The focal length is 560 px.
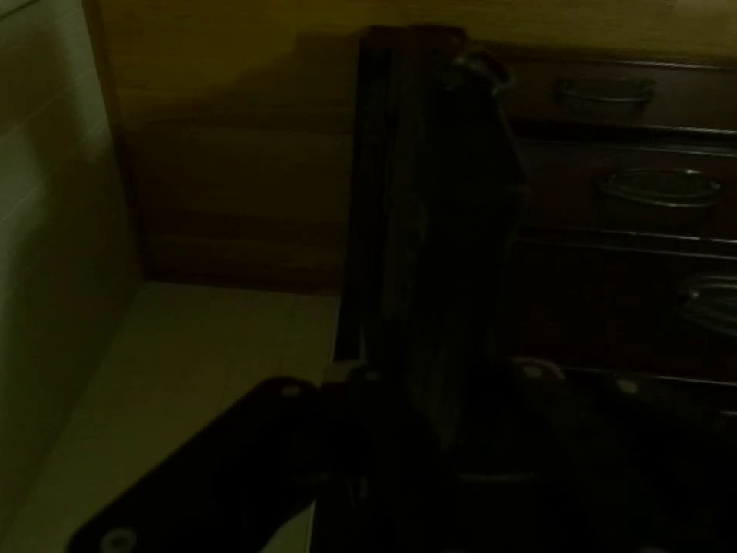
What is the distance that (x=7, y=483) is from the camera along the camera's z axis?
745 millimetres

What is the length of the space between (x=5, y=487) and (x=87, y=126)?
551 mm

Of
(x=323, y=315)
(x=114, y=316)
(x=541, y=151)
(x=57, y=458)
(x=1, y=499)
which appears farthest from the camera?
(x=323, y=315)

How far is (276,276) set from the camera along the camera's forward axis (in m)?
1.137

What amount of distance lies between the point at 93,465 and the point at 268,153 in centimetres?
57.7

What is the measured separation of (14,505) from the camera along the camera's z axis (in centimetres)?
76.5

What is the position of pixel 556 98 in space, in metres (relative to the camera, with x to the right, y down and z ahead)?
(0.193, -0.184, 0.603)

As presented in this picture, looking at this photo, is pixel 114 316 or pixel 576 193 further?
pixel 114 316

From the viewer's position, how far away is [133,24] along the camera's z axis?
0.836 metres

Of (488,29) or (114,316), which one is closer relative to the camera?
(488,29)

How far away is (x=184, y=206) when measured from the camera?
103.9 cm

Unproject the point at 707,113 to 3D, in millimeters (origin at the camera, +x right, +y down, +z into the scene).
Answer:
(341, -165, 602)

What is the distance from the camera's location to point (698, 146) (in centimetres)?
55.9

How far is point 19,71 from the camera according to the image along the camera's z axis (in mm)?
696

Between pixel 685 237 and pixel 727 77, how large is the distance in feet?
1.289

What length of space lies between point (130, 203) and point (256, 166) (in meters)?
0.262

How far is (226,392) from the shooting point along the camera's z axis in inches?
38.17

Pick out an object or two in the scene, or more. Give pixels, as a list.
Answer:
- board [463, 169]
